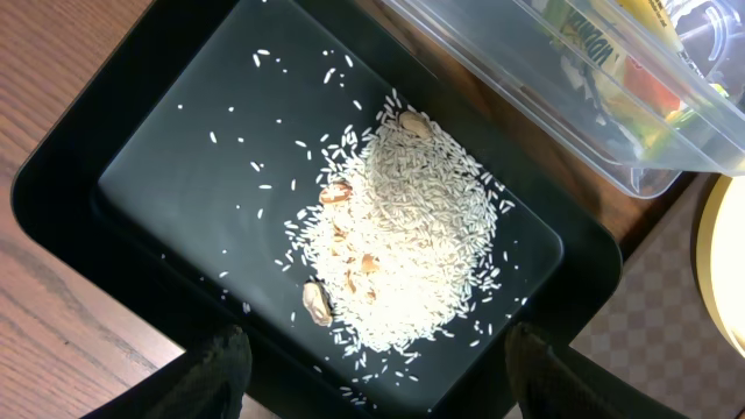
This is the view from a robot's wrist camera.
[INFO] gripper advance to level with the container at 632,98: 11.0 cm
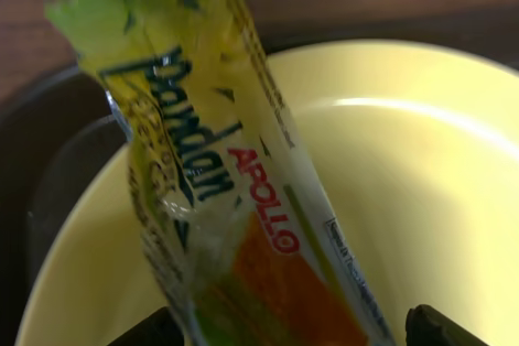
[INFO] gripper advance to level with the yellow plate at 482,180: 3.5 cm
